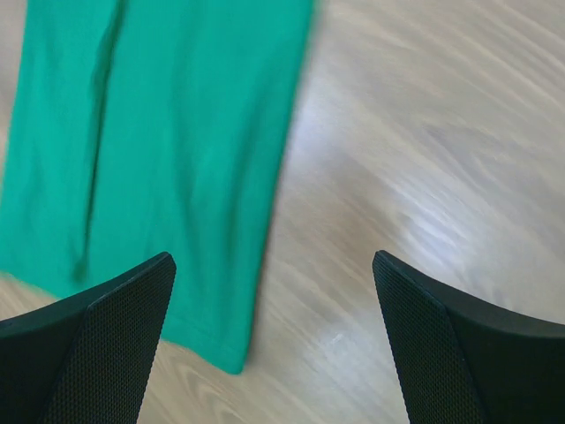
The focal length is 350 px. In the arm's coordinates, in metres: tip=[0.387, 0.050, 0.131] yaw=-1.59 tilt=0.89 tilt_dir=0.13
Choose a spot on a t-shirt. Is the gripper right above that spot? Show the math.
T-shirt: at (159, 132)
Going straight down, the gripper lands at: (306, 240)
Offset right in the picture ≈ -0.118 m
Offset up in the picture ≈ 0.088 m
Picture right, in the arm's axes = (cos(yaw), sin(yaw)) = (cos(-1.59), sin(-1.59)) = (-0.019, -1.000)
Picture up, in the arm's axes = (-sin(yaw), cos(yaw)) = (1.000, -0.019)
Move = offset right × picture right + offset up × picture up = -0.118 × (-0.019, -1.000) + 0.088 × (1.000, -0.019) = (0.090, 0.116) m
Goal = tip + move = (0.387, 0.050) + (0.090, 0.116) = (0.477, 0.166) m
Distance to move = √(0.090² + 0.116²) = 0.147 m
Lined up (within 0.02 m)? 0.147 ≥ 0.02, so no
